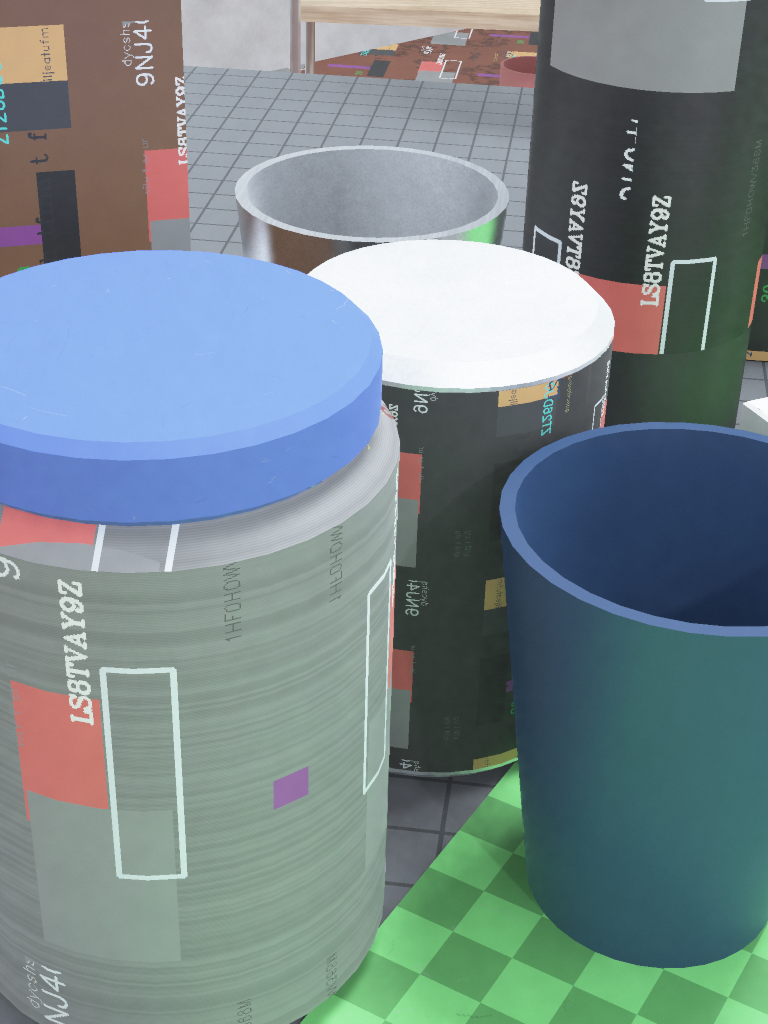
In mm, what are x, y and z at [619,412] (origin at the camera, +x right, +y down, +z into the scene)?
(74, -31, 509)

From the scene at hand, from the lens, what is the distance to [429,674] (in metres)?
0.36

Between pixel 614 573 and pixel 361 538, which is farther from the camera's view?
pixel 614 573

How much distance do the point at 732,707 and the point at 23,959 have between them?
0.460 ft

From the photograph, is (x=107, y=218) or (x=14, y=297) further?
(x=107, y=218)

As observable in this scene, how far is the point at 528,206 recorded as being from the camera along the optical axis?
508 mm

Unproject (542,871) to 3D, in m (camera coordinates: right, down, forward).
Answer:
(0.033, 0.076, 0.341)

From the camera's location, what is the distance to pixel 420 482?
33.9cm

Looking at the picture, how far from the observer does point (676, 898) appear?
322 millimetres

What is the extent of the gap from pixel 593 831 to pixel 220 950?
0.08 meters

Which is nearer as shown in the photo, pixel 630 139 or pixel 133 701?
pixel 133 701

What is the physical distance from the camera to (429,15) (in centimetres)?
173.5

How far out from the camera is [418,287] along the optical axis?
0.36 metres

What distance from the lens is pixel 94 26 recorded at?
1.057ft

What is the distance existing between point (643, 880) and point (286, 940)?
72 millimetres

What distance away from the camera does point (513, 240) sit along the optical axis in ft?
2.23

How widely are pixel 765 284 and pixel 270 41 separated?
9.153 ft
